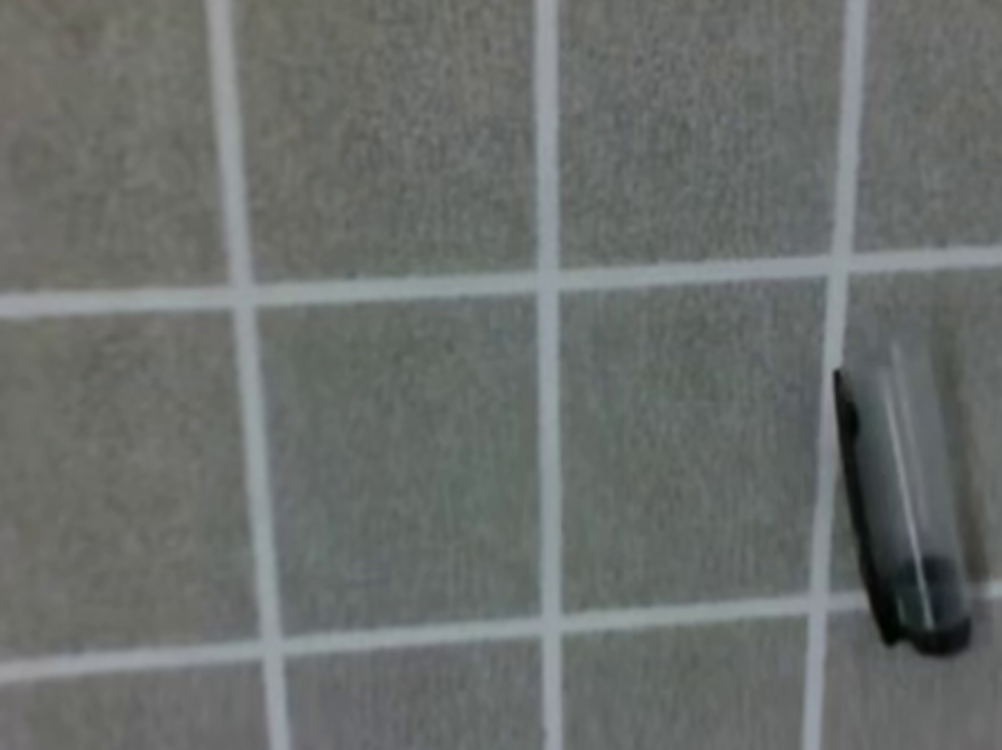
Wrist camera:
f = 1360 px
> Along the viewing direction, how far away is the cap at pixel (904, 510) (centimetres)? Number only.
18.6
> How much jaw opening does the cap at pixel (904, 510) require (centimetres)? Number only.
1.4
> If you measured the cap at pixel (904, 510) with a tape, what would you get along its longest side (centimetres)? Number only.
4.3
